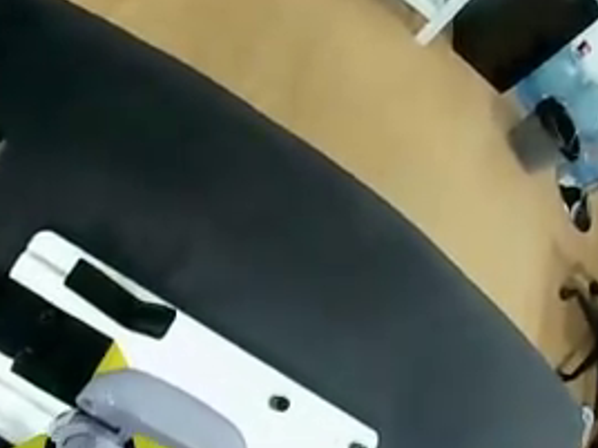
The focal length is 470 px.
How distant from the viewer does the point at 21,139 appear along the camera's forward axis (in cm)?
28.7

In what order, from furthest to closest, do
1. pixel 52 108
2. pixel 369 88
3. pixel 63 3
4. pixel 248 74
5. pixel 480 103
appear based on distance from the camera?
pixel 480 103
pixel 369 88
pixel 248 74
pixel 63 3
pixel 52 108

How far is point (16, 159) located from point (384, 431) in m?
0.350

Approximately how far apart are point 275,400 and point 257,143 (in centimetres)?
19.5

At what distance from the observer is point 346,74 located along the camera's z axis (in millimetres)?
1537

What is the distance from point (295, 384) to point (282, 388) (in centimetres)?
1.1

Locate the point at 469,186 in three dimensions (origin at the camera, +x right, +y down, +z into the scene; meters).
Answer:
(0.642, -0.144, 1.661)

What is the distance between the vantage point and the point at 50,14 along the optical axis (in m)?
0.330

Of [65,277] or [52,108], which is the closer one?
[65,277]

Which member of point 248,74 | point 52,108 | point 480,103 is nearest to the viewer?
point 52,108

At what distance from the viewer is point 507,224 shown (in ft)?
5.638

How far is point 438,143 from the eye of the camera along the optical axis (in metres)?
1.645

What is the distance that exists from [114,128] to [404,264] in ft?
0.868

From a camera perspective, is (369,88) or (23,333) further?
(369,88)

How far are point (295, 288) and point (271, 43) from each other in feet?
4.073

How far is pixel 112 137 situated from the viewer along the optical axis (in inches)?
12.62

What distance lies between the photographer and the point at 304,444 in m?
0.315

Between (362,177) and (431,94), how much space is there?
1.877 feet

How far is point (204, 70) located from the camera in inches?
50.46

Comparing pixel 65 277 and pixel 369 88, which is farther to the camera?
pixel 369 88

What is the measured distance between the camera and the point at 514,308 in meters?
1.612

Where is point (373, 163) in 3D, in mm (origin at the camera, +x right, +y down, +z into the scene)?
(240, -184, 1457)

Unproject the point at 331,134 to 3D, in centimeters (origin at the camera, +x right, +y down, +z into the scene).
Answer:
(10.7, -26.3, 141.2)
